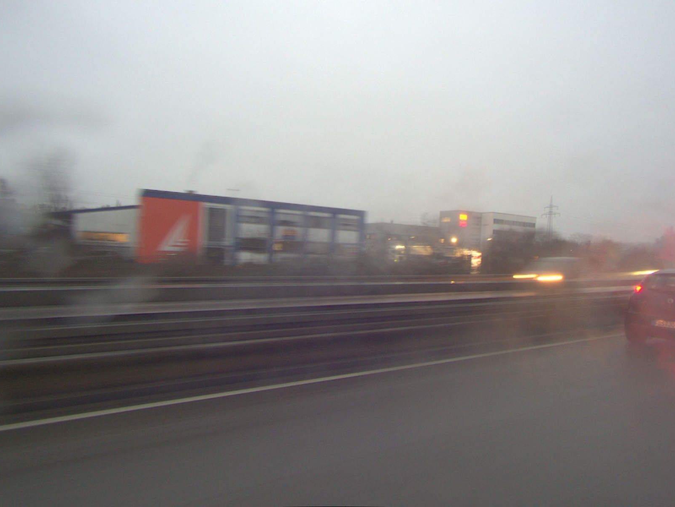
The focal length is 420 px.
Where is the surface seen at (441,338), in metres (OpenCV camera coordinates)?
(1.82, 1.43, 7.28)

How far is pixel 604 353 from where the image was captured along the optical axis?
666 centimetres

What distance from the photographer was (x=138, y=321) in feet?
16.9

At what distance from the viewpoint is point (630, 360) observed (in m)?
6.31

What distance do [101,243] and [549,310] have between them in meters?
19.6

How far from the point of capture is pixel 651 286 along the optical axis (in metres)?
6.42

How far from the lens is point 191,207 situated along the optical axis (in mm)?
42926

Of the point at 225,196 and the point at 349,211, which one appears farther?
the point at 349,211

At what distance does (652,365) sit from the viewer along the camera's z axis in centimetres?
610

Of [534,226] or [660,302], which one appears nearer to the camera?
[660,302]

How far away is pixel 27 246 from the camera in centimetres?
1920

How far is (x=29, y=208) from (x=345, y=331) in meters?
19.9

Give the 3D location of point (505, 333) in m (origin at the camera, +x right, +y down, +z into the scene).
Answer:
(3.26, 1.50, 8.06)

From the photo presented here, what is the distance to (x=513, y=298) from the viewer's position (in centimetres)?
910

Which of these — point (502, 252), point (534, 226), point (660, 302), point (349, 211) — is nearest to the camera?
point (660, 302)

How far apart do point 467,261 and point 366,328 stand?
2236cm

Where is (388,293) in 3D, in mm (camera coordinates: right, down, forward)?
(911, 678, 7391)

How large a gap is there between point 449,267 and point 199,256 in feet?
50.6

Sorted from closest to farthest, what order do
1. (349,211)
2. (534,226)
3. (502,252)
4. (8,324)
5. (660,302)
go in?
(8,324), (660,302), (502,252), (534,226), (349,211)

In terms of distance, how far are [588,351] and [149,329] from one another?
22.2 feet

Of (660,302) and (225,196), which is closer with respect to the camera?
(660,302)

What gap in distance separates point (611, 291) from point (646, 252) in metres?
0.76

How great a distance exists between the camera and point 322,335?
7.08m
